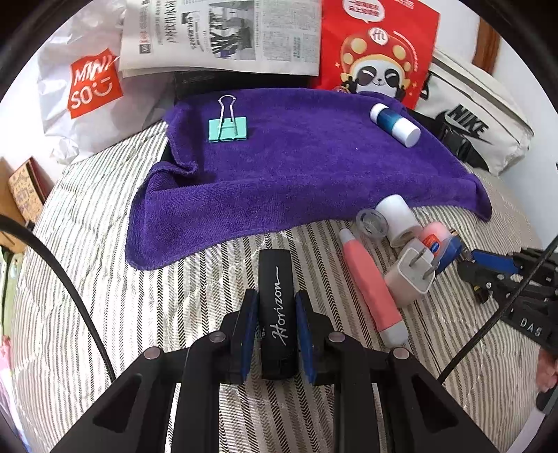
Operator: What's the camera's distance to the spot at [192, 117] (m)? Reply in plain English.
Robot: The camera sees the spot at [192, 117] at a depth of 0.209 m.
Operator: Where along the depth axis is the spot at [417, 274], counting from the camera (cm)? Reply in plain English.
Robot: The spot at [417, 274] appears at a camera distance of 10.8 cm.
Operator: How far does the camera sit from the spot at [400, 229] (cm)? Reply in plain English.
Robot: In camera coordinates, the spot at [400, 229] has a depth of 13.3 cm.
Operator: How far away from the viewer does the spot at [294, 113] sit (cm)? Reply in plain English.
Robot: Looking through the camera, the spot at [294, 113] is about 25.6 cm away.
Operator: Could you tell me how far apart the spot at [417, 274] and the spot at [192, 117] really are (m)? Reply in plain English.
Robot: As the crow flies, the spot at [417, 274] to the spot at [192, 117] is 0.267 m.
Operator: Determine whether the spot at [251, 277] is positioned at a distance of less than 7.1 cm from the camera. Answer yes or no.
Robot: No
